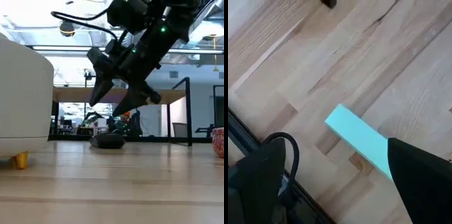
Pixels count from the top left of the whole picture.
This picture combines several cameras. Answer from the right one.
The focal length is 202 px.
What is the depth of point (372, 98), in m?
0.250
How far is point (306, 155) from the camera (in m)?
0.256
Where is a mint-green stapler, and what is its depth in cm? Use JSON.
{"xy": [358, 134], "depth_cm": 20.6}
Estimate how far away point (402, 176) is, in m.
0.089
